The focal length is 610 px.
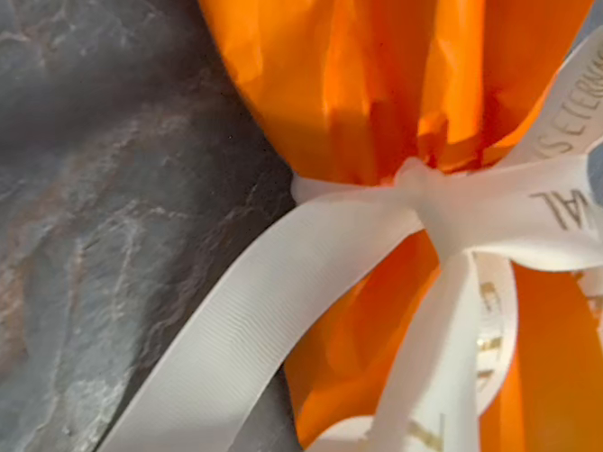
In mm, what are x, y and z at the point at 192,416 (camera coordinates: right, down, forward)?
(-27, 45, 151)

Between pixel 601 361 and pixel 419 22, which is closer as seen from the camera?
pixel 419 22

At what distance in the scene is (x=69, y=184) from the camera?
0.437 ft

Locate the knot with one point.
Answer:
(426, 194)

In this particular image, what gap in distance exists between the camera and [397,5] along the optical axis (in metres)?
0.117

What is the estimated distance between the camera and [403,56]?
12.2cm

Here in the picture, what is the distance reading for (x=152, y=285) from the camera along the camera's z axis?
14.8 centimetres

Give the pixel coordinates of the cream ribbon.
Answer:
(234, 337)

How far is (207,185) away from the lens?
0.158 meters

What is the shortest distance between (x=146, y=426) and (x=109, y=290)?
0.033 m

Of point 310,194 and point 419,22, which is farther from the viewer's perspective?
point 310,194

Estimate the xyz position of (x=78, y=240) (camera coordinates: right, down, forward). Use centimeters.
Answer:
(-4.9, 0.3, 13.5)

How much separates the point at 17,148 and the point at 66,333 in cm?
3.9

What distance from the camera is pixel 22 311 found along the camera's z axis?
0.127 meters

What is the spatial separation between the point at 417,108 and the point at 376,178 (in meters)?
0.019

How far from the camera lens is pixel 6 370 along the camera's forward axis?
0.125 metres

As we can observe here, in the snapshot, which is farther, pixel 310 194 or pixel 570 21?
pixel 310 194

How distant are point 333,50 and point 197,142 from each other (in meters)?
0.047

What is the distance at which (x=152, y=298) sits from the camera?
14.8cm
